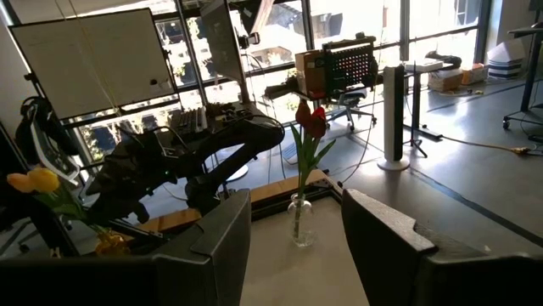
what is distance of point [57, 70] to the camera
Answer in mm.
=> About 2679 mm
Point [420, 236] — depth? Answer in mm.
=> About 67 mm
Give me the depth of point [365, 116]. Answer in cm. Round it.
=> About 369 cm
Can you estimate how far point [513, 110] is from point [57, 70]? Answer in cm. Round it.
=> About 509 cm
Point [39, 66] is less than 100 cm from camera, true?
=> No
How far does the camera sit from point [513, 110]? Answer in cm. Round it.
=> About 331 cm
